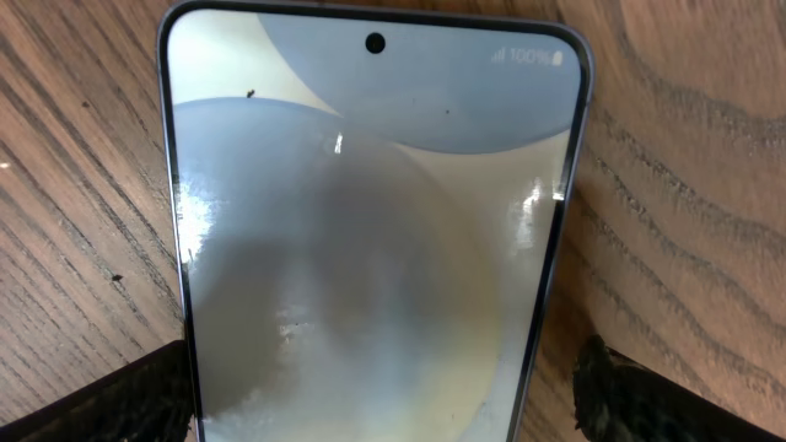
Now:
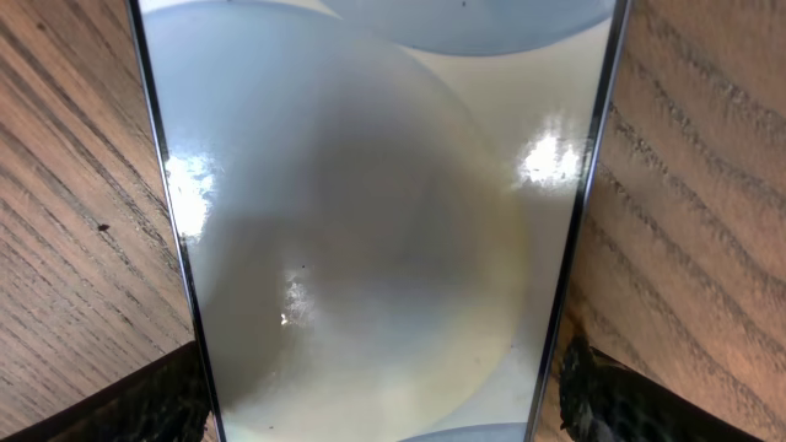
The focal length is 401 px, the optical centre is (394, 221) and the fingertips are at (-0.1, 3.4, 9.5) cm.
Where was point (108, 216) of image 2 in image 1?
[123, 268]
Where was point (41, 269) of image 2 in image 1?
[52, 313]
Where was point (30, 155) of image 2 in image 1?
[58, 211]
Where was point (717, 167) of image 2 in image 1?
[670, 250]
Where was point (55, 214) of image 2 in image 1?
[74, 263]
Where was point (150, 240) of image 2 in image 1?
[159, 290]
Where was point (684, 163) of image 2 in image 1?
[642, 246]
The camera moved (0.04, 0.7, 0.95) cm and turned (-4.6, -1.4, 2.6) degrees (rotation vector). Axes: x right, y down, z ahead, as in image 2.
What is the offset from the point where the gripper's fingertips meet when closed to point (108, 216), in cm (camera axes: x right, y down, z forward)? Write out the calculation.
Match in image 1: (123, 268)
Lens distortion: small
With the camera's turn undone = (123, 268) rotated by (4.6, 1.4, -2.6) degrees = (141, 247)
Disparity in x = 141 - 108 = 33 px
Pixels from centre = 141 - 394 = -253 px
Depth = (focal length * move right - pixels from centre * move ahead) / disparity = (401 * 0.04 - (-253) * 0.95) / 33 = (16.04 - (-240.35)) / 33 = 256.39 / 33 = 7.8 cm
Right of the camera = (x - centre x) * depth / focal length = (108 - 394) * 7.8 / 401 = -5.6 cm
Down from the camera = (y - centre y) * depth / focal length = (216 - 221) * 7.8 / 401 = -0.1 cm
Offset = (right, down, depth) - fingertips = (-5.6, -0.1, 7.8) - (-0.1, 3.4, 9.5) = (-5.5, -3.5, -1.7) cm
Between the fingers? no
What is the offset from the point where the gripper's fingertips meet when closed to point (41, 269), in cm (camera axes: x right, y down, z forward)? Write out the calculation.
Match in image 1: (52, 313)
Lens distortion: small
With the camera's turn undone = (52, 313) rotated by (4.6, 1.4, -2.6) degrees = (78, 293)
Disparity in x = 78 - 41 = 37 px
Pixels from centre = 78 - 394 = -316 px
Depth = (focal length * move right - pixels from centre * move ahead) / disparity = (401 * 0.04 - (-316) * 0.95) / 37 = (16.04 - (-300.2)) / 37 = 316.24 / 37 = 8.5 cm
Right of the camera = (x - centre x) * depth / focal length = (41 - 394) * 8.5 / 401 = -7.5 cm
Down from the camera = (y - centre y) * depth / focal length = (269 - 221) * 8.5 / 401 = 1.0 cm
Offset = (right, down, depth) - fingertips = (-7.5, 1.0, 8.5) - (-0.1, 3.4, 9.5) = (-7.4, -2.4, -1.0) cm
Between the fingers? no
